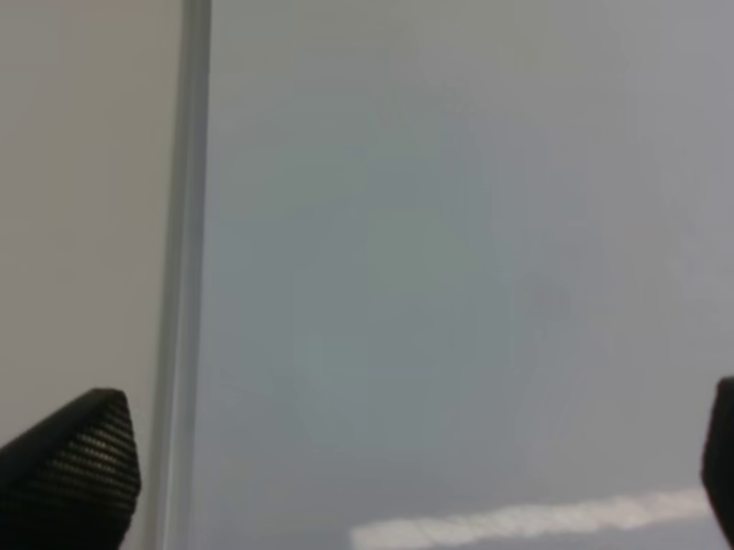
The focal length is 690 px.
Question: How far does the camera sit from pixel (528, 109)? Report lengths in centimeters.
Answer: Depth: 50.9cm.

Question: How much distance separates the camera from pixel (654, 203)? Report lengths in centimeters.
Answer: I'd estimate 48.6cm.

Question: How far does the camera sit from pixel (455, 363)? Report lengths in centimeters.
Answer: Its depth is about 43.5cm.

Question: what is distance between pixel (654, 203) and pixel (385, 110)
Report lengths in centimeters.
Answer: About 19.9cm, straight-line.

